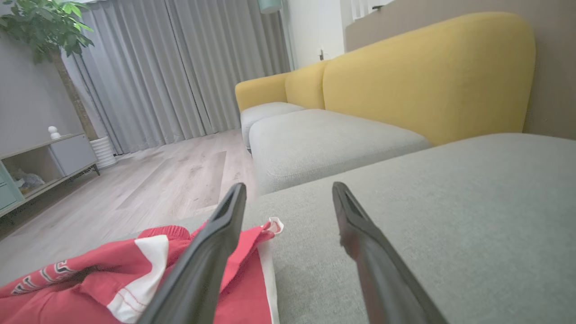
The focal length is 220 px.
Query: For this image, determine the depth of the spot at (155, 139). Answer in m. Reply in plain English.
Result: In this image, the depth of the spot at (155, 139) is roughly 3.29 m.
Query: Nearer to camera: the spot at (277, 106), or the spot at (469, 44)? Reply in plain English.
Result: Between the spot at (277, 106) and the spot at (469, 44), the one that comes first in depth is the spot at (469, 44).
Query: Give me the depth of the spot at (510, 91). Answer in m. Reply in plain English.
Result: Measured from the camera, the spot at (510, 91) is 0.63 m away.
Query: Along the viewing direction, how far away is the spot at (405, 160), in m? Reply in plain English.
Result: By my estimate, the spot at (405, 160) is 0.47 m from the camera.
